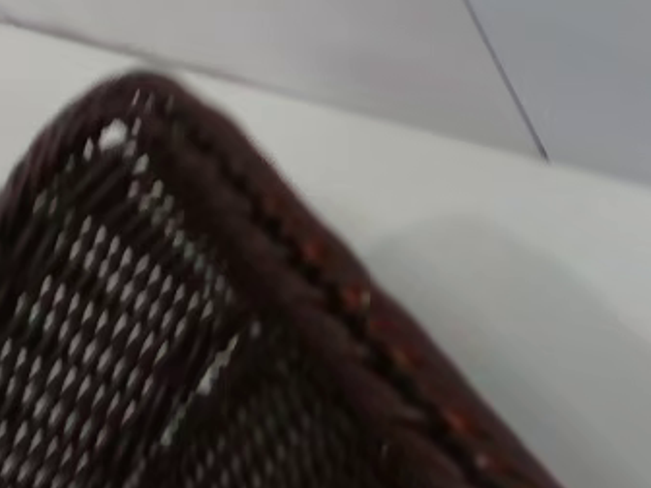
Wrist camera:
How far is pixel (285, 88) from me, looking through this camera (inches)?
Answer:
23.0 in
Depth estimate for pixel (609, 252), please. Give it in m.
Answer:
0.433 m
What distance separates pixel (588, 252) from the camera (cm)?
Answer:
43.8 cm
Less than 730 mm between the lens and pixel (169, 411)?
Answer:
yep
